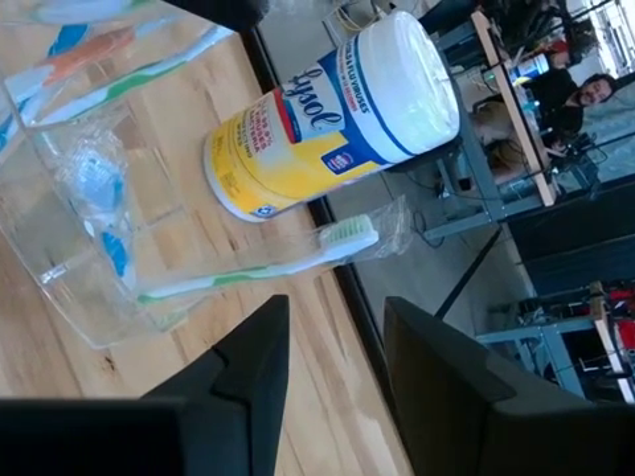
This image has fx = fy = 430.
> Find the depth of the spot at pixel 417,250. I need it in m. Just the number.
3.07
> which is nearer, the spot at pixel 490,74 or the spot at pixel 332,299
spot at pixel 332,299
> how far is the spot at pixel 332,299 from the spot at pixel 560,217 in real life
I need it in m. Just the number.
4.74
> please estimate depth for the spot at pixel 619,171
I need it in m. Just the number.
4.07
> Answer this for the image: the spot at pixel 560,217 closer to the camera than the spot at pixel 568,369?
No
